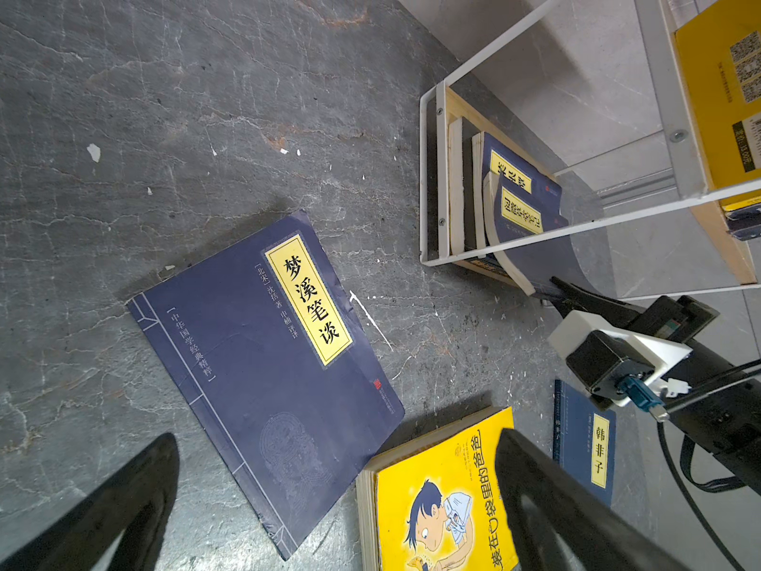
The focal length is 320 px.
Someone directly in front of the camera, looking back at it, wants to face the yellow title label at pixel [518, 212]. Should they turn right or left?

left

In image pixel coordinates, with x growing rightward, does the navy book at pixel [252, 328] have a larger x value than the yellow cartoon book at pixel [433, 520]?

no

If this photo were rotated 90 degrees clockwise, would the navy book at pixel [252, 328] end up above or below the yellow title label at pixel [518, 212]?

above

With a gradient filter shading the lower part of the frame, which of the yellow cartoon book at pixel [433, 520] or the yellow title label at pixel [518, 212] receives heavier shading?

the yellow cartoon book

From the camera's view, which side of the gripper is the yellow cartoon book at pixel [433, 520] on, left or right?

right

